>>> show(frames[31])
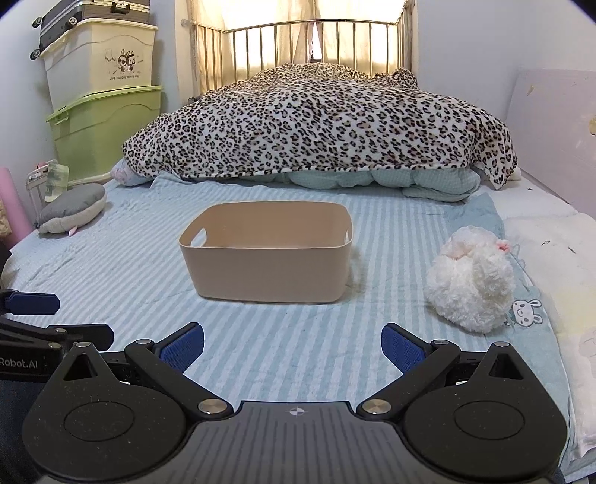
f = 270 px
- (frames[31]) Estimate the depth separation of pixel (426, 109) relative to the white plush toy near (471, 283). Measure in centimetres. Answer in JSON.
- {"estimate_cm": 33}
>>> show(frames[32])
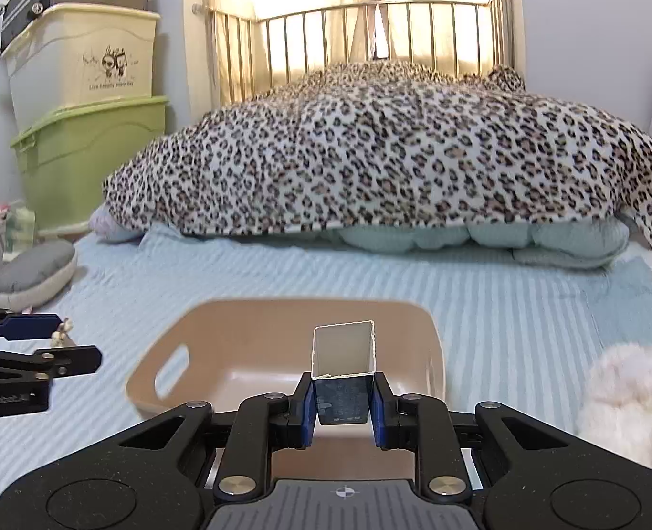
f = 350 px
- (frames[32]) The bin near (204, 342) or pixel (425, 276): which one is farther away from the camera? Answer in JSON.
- {"estimate": "pixel (425, 276)"}
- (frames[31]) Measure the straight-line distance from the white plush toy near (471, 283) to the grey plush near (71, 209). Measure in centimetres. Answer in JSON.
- {"estimate_cm": 110}
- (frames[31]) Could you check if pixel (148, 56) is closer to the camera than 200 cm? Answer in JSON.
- {"estimate": true}
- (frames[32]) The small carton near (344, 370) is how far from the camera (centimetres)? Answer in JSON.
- {"estimate_cm": 11}
